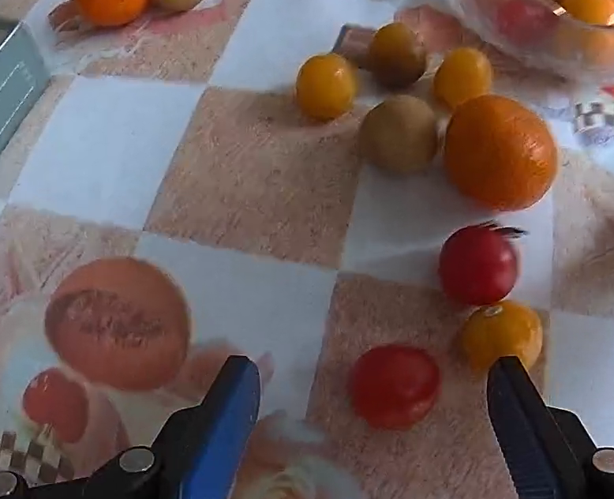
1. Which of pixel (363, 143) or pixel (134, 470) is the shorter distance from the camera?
pixel (134, 470)
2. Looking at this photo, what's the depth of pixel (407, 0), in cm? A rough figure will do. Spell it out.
nineteen centimetres
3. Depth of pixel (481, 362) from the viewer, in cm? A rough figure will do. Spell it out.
twelve centimetres
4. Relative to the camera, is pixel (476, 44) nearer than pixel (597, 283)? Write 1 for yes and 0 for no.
0
